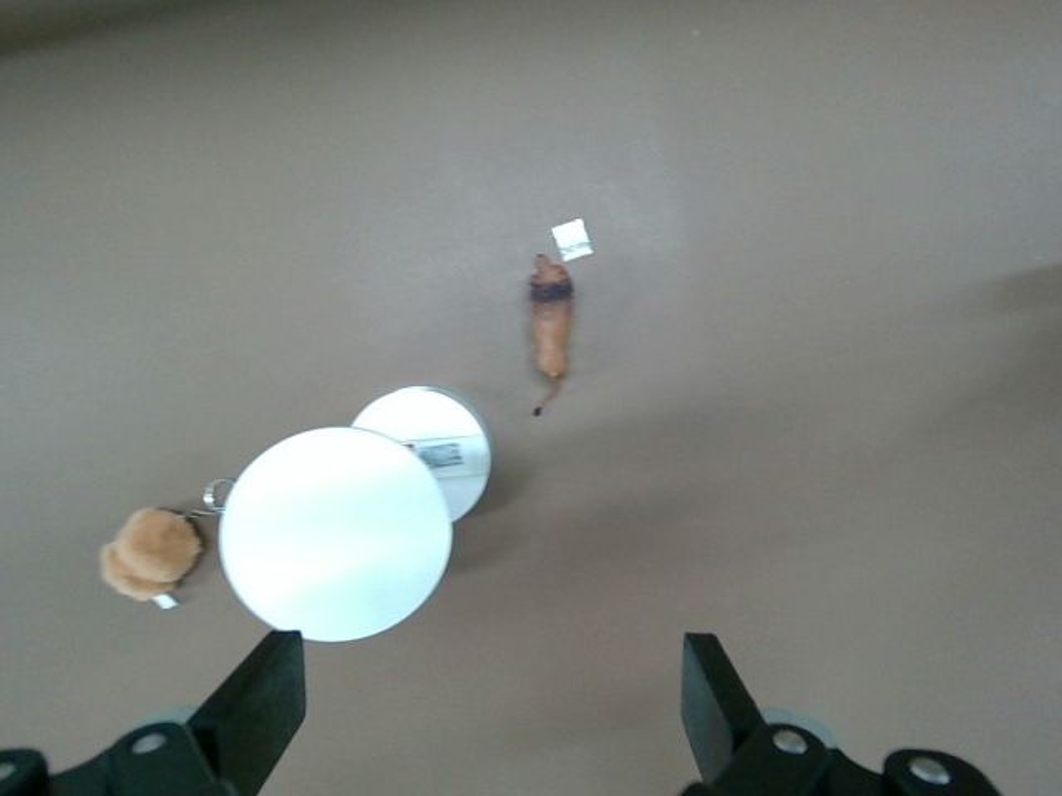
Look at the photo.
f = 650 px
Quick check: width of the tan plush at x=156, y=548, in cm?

7.7 centimetres

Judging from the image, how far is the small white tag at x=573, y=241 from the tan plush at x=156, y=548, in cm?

42.6 centimetres

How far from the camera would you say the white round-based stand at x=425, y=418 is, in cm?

52.2 centimetres

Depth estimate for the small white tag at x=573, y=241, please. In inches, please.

21.3 inches

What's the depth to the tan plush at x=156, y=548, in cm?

52.1 centimetres

